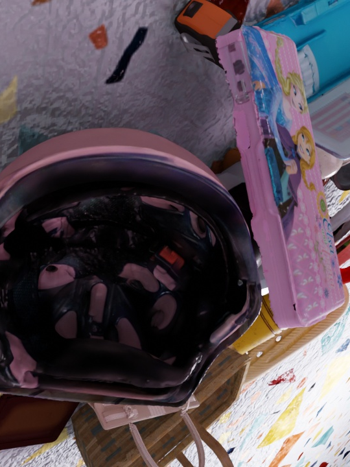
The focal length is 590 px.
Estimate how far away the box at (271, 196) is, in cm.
50.7
